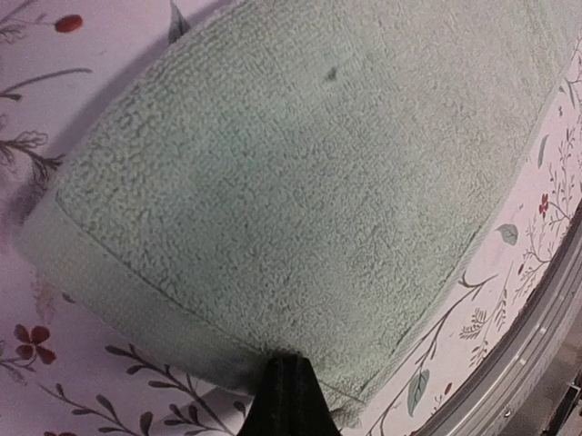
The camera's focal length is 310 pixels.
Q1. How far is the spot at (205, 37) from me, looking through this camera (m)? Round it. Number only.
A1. 0.07

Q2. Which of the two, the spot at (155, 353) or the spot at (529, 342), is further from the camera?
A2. spot at (529, 342)

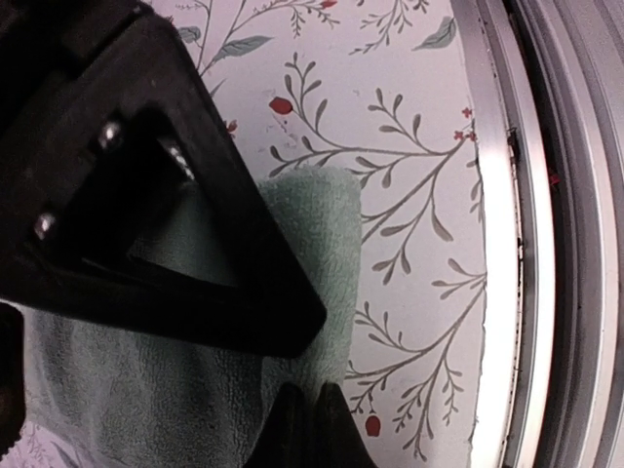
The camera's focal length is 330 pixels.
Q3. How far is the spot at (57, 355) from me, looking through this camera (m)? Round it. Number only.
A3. 0.14

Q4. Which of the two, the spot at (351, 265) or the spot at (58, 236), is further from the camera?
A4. spot at (351, 265)

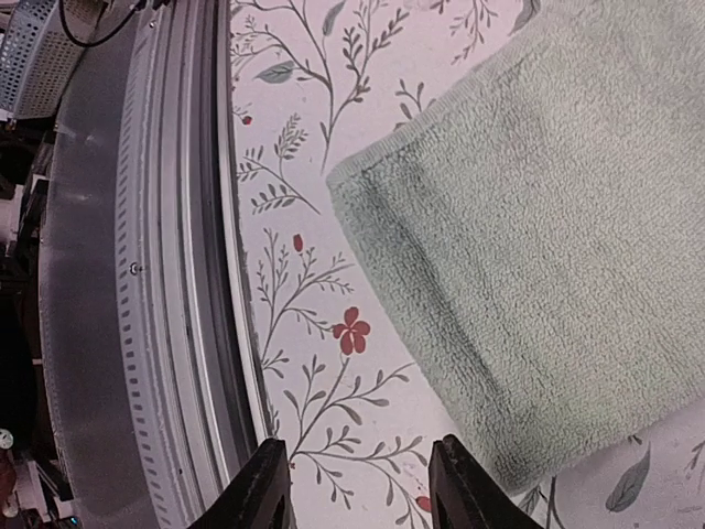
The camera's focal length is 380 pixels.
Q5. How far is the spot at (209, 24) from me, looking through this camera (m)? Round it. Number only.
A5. 0.25

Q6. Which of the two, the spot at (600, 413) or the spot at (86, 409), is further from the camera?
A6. spot at (86, 409)

